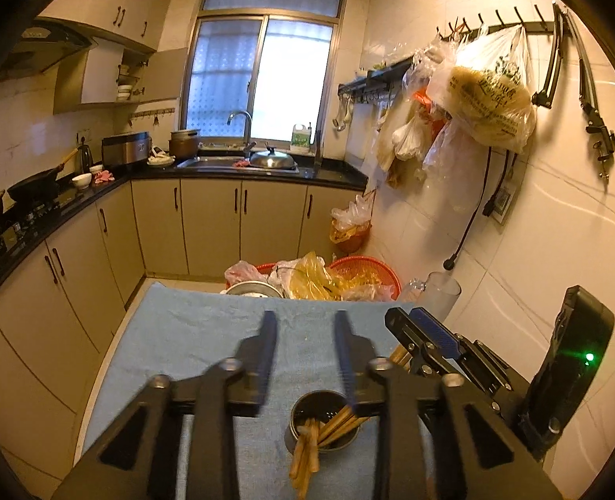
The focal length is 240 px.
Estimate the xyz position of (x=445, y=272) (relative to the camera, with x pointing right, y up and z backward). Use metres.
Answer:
(0.435, -0.068, -0.668)

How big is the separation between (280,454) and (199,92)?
7.071 ft

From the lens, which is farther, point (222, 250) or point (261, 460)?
point (222, 250)

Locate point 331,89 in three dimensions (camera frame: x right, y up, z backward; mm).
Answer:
(182, 1216, -1519)

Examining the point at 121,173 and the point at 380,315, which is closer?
the point at 380,315

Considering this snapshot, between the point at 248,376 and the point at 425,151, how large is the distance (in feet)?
2.877

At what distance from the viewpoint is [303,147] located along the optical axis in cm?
172.6

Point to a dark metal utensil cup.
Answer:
(322, 424)

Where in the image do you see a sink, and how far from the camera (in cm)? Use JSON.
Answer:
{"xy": [237, 163], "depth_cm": 133.9}

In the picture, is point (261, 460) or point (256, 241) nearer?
point (261, 460)

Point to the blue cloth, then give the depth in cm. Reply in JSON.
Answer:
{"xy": [182, 332], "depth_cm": 40.1}

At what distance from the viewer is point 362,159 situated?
1.412m

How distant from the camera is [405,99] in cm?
68.3

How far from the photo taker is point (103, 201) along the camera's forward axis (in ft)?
2.898

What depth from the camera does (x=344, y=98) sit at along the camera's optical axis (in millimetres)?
1452

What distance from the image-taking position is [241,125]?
65.82 inches

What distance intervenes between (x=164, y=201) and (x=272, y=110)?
105.8 cm

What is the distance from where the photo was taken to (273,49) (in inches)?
54.26

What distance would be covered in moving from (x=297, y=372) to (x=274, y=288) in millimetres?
474

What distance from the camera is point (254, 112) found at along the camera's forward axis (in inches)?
63.95
